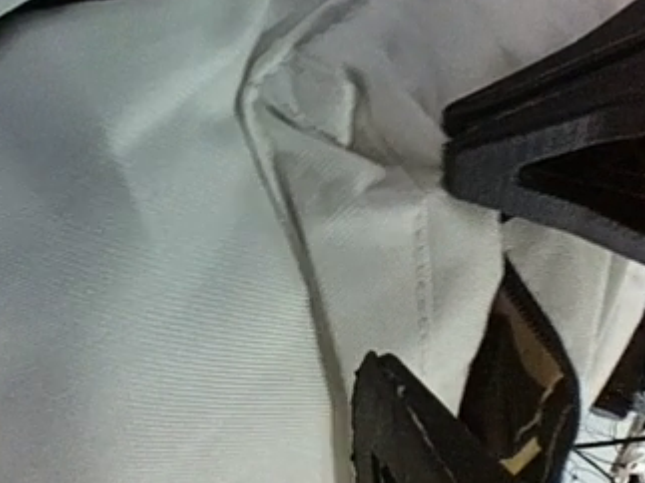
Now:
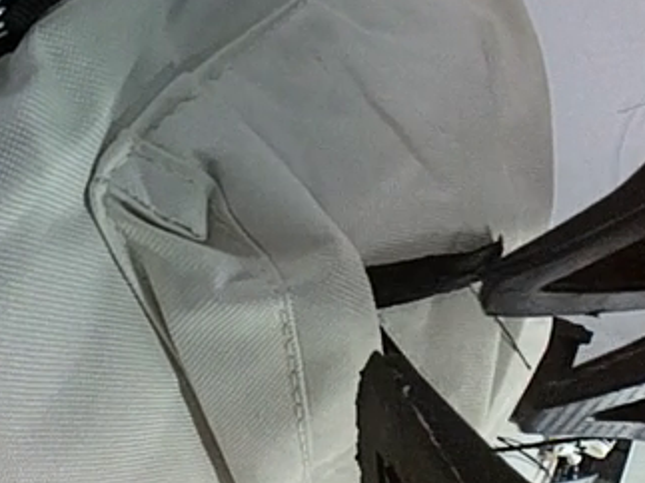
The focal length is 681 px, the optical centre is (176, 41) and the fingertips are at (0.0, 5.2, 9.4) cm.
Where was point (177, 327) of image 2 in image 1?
[314, 233]
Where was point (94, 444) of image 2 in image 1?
[223, 345]
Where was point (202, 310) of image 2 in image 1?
[341, 215]
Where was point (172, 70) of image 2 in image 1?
out of view
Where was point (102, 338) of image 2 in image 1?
[242, 239]
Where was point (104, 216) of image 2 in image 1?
[253, 120]
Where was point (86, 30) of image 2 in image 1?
out of view
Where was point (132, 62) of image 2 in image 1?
out of view
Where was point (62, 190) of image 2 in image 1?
[214, 91]
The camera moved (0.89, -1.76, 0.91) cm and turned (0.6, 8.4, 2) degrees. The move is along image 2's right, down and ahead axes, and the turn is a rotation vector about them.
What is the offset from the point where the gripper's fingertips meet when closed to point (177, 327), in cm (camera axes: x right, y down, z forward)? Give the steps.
Match in image 1: (314, 233)
Lens distortion: too large to triangulate
Depth by eye ≈ 13.5 cm
Right of the camera ≈ 0.0 cm
Down from the camera ≈ 6.0 cm
Offset = (right, down, depth) − fingertips = (0.0, 6.0, 13.5) − (0.0, 5.2, 9.4) = (0.0, 0.8, 4.1) cm
If I closed now, would that point be between the fingertips? no
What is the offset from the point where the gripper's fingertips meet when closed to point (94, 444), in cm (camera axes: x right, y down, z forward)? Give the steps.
Match in image 1: (223, 345)
Lens distortion: too large to triangulate
Depth by eye ≈ 12.1 cm
Right of the camera ≈ -1.7 cm
Down from the camera ≈ 8.2 cm
Offset = (right, down, depth) − fingertips = (-1.7, 8.2, 12.1) − (0.0, 5.2, 9.4) = (-1.7, 3.0, 2.7) cm
If I closed now, would that point be between the fingertips? no
